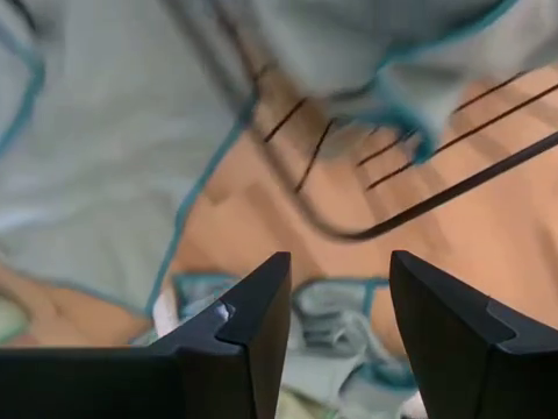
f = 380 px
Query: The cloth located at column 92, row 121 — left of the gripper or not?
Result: yes
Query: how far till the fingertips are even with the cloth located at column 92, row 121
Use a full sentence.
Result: In the gripper's forward direction, the gap from the tips to the cloth located at column 92, row 121 measures 0.183 m.
